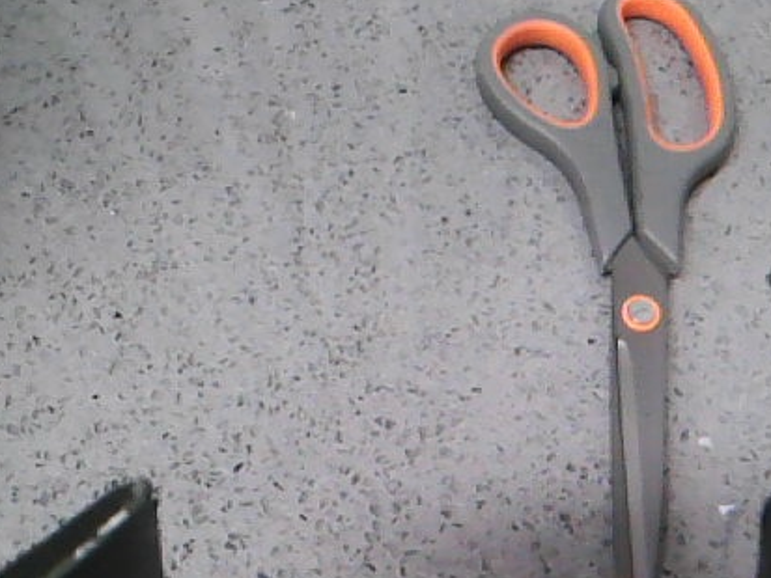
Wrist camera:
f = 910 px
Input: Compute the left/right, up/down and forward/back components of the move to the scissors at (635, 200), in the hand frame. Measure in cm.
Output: I'd say 4.9 cm to the right, 0.5 cm up and 16.2 cm forward.
